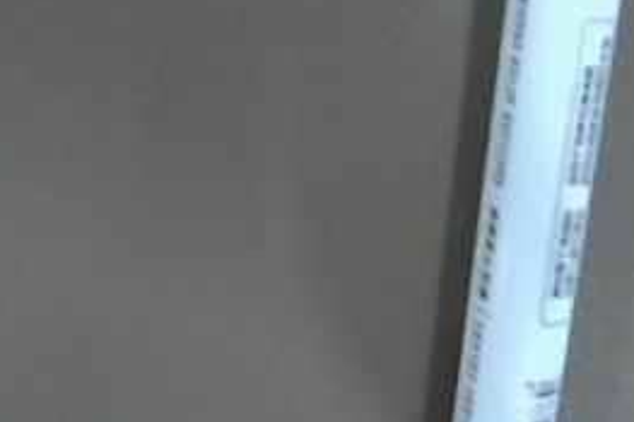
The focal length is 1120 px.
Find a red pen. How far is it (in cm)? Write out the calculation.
Location: (538, 264)
Edges: (473, 253), (580, 268)
Apparent size = √((580 - 473)² + (268 - 253)²) = 108 px
True size ≈ 1.6 cm
Depth = focal length × true size / apparent size = 1120 × 1.6 / 108 = 16.6 cm
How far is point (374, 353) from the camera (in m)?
0.181
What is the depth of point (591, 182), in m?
0.174
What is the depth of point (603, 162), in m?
0.173
